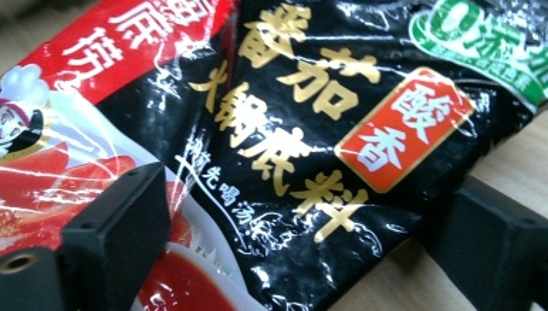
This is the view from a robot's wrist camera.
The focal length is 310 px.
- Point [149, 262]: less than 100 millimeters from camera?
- Yes
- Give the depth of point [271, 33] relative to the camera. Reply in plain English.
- Point [271, 33] has a depth from the camera of 97 millimeters.
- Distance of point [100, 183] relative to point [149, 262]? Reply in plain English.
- The distance of point [149, 262] from point [100, 183] is about 29 millimeters.
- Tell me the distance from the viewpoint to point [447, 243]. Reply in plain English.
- Point [447, 243] sits 81 millimeters from the camera.
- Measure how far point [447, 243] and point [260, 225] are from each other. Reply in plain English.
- Going straight from point [447, 243] to point [260, 225] covers 49 millimeters.
